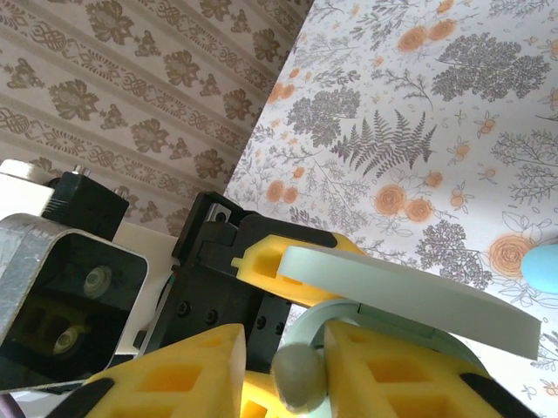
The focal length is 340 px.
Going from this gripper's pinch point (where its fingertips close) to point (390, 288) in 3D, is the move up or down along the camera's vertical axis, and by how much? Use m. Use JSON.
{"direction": "up", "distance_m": 0.020}

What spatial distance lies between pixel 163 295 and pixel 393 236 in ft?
1.06

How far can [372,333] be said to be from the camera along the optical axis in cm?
8.2

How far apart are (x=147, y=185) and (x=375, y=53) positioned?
478 mm

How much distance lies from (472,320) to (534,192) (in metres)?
0.33

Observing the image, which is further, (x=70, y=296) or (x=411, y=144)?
(x=411, y=144)

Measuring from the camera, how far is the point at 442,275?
35.5 centimetres

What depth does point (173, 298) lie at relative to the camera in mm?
136

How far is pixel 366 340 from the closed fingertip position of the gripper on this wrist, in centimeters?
2.4

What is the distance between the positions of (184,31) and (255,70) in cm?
16.8

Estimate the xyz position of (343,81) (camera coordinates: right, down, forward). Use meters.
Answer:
(0.100, -0.207, 0.551)

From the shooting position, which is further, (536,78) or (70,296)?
(536,78)

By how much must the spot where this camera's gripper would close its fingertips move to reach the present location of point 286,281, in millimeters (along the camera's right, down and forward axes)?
(0, -10, 25)

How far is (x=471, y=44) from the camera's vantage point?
0.41 meters

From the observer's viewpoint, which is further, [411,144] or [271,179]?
[271,179]

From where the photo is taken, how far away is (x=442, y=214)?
37.5 centimetres

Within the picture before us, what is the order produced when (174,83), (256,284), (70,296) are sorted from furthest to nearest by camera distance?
(174,83)
(256,284)
(70,296)

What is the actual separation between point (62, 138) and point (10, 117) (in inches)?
2.85

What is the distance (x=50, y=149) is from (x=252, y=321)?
0.57 metres

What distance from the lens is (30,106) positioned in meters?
0.53

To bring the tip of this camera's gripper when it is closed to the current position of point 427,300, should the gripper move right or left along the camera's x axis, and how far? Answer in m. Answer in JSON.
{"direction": "right", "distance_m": 0.026}

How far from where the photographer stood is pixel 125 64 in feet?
1.93

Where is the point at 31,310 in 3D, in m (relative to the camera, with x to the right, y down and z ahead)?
(-0.062, 0.025, 0.084)

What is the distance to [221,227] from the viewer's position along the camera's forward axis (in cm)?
14.0

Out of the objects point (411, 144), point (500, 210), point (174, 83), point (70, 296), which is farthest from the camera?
point (174, 83)

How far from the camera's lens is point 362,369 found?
65mm

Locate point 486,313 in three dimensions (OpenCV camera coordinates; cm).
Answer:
(3.7, 1.9, 6.1)
